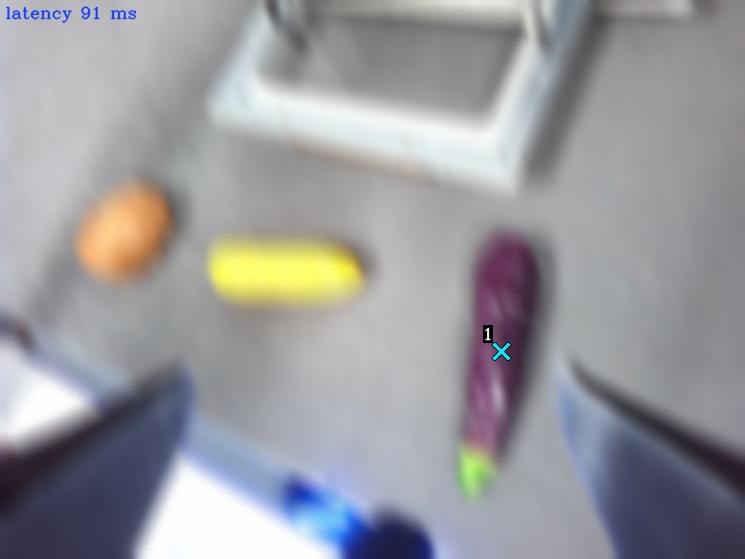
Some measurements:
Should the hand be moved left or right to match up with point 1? In this image, point 1 sits on the gripper's right.
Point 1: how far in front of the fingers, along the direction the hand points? The approach depth from the fingertips to point 1 is about 6.9 inches.
